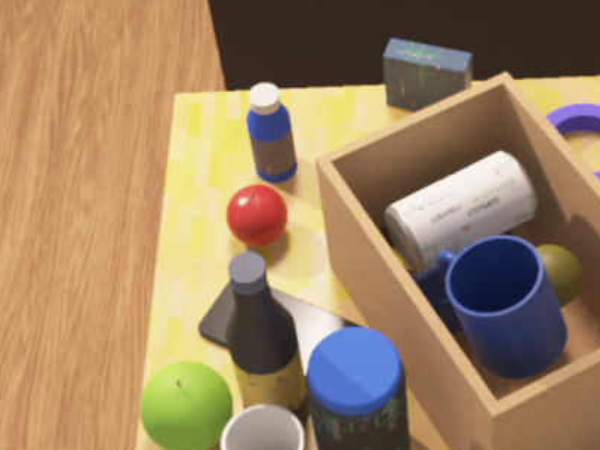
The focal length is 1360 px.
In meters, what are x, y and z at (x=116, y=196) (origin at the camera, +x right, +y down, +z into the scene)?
(-0.345, -0.054, 2.570)

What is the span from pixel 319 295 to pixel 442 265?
0.216 meters

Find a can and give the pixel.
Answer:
[461, 210]

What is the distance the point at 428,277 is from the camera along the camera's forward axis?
124.9 cm

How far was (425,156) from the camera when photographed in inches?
50.07

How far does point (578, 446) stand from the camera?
1.167m

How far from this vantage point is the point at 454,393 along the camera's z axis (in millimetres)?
1117

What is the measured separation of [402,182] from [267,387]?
9.78 inches

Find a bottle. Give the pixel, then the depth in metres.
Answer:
(270, 135), 1.357 metres

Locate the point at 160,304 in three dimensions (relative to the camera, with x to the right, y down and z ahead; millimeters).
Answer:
(-136, 78, 1342)

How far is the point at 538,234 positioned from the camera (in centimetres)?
132.7

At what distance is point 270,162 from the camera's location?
1390mm

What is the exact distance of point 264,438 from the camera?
47.03 inches

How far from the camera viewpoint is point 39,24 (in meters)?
2.868
